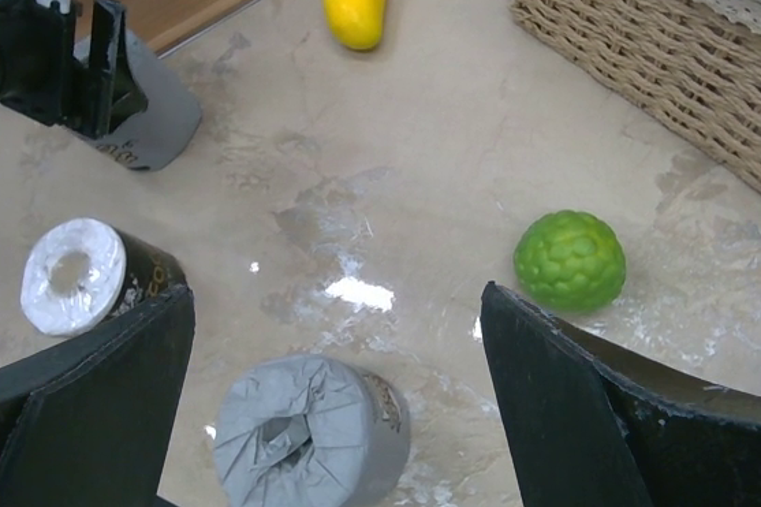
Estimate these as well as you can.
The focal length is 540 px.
Question: If a pan meant to centre the green lime went the wrong way, which edge of the view would the green lime drift toward, left or right?
Answer: right

Question: Seen from the wrist camera, should the robot steer its gripper left or right to retreat from the green lime?
Answer: left

Question: Suppose the photo fades out column by column, beginning on the right. Is the wicker fruit basket at (671, 38) gone before the middle of the picture?
Answer: yes

